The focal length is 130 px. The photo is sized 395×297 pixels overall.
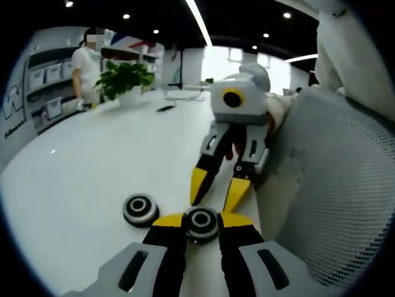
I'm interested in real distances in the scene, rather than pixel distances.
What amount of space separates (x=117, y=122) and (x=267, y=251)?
1.778 feet

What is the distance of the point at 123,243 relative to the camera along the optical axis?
0.098 m

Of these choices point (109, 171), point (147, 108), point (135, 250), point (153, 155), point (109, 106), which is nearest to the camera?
point (135, 250)

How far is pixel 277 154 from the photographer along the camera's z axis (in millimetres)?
204

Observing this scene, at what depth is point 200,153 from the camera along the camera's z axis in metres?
0.179

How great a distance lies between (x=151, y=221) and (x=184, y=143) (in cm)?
20.8

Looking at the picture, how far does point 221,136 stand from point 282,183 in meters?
0.119

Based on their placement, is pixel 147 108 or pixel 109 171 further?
pixel 147 108

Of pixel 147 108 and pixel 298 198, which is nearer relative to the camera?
pixel 298 198

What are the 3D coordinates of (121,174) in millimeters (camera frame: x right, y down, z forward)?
(-136, 38, 196)

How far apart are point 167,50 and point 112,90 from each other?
202.51 inches

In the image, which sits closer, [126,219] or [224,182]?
[126,219]

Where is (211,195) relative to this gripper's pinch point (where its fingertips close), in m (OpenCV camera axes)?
(0.012, 0.002, 0.060)

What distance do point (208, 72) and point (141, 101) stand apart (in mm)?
4580

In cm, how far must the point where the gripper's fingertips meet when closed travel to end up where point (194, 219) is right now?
1.6

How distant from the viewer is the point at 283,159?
186 millimetres

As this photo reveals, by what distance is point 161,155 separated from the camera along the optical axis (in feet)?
0.841

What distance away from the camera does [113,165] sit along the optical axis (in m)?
0.212

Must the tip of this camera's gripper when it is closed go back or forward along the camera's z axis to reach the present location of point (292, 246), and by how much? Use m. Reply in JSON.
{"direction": "back", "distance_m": 0.018}

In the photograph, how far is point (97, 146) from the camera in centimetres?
26.5

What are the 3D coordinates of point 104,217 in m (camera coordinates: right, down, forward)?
(-0.124, 0.084, 0.121)

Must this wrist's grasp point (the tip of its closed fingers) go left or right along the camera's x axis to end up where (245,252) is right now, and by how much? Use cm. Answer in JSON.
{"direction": "right", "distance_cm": 1.9}

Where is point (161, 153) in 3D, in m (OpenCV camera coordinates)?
(-0.079, 0.004, 0.260)

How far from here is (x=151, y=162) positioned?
9.15 inches

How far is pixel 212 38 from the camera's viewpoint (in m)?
3.494

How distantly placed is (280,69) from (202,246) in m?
5.998

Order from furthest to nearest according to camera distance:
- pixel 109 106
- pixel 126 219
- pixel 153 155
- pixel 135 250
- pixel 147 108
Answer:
pixel 109 106, pixel 147 108, pixel 153 155, pixel 126 219, pixel 135 250
